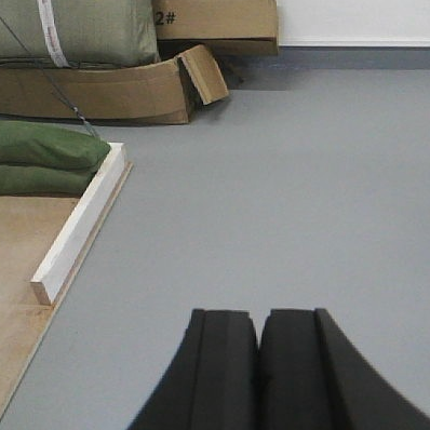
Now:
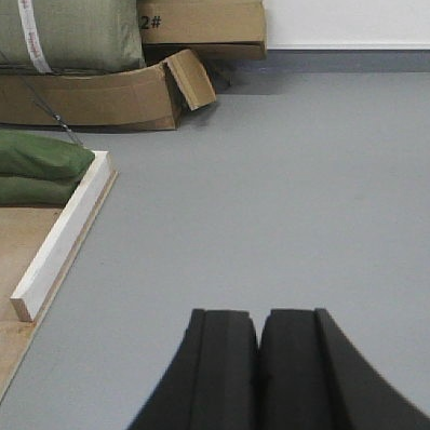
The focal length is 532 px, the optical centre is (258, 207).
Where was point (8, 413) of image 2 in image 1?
[28, 390]
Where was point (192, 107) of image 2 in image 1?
[205, 102]
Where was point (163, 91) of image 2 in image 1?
[177, 85]
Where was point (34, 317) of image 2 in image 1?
[52, 300]
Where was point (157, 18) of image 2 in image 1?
[171, 14]
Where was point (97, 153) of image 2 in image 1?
[113, 145]
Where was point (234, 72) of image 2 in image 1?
[247, 68]
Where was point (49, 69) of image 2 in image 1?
[66, 63]
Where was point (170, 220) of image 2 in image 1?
[183, 211]
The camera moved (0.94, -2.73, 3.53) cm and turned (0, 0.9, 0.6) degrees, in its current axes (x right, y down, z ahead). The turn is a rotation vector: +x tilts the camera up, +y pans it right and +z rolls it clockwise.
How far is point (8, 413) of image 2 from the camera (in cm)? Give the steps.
In image 1: (28, 390)
Lens distortion: small
Corrected for the turn = (28, 390) rotated by (0, -0.9, -0.6) degrees = (20, 394)
Parallax in y = 394 - 413 = -19 px
Pixels from centre = 394 - 207 = 187 px
Depth = (focal length * move down - pixels from centre * move ahead) / parallax = (532 * (-2.73) - 187 * 3.53) / (-19) = (-1452.36 - 660.11) / (-19) = -2112.47 / (-19) = 111.2 cm
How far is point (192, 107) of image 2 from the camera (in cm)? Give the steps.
In image 1: (205, 102)
Lens distortion: small
Corrected for the turn = (205, 102) rotated by (0, -0.9, -0.6) degrees = (195, 102)
Parallax in y = 102 - 107 = -5 px, too small to triangulate
Depth: about 202.9 cm
